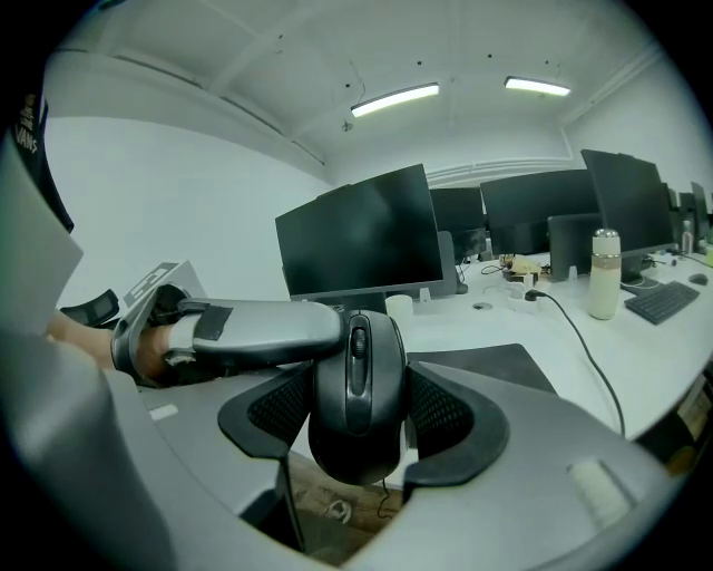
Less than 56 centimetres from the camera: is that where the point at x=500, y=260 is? nope
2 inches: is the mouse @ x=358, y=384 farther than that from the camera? yep
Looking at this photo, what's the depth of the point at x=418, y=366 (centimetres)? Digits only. 9.4
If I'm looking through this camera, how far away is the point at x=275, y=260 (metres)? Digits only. 1.830
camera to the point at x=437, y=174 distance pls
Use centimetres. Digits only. 247.9
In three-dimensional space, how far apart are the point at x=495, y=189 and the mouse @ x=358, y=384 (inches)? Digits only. 38.3
